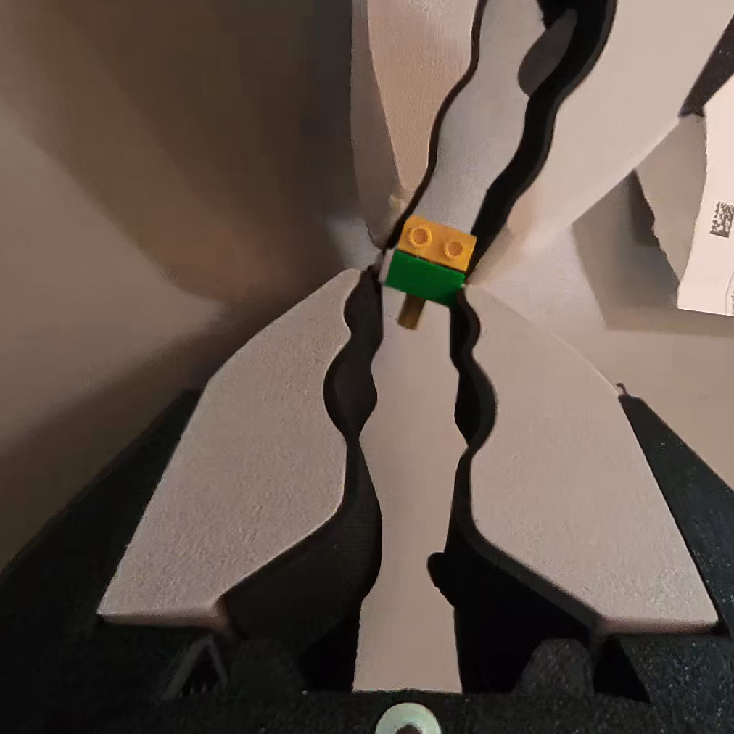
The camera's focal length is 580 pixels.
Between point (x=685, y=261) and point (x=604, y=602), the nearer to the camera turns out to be point (x=604, y=602).
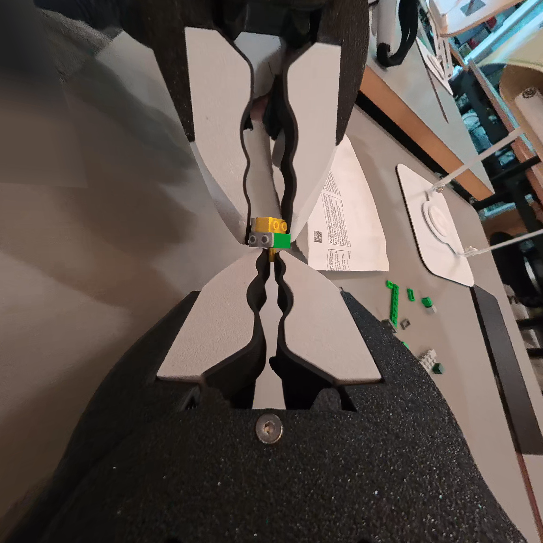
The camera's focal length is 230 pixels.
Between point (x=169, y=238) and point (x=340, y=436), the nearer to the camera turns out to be point (x=340, y=436).
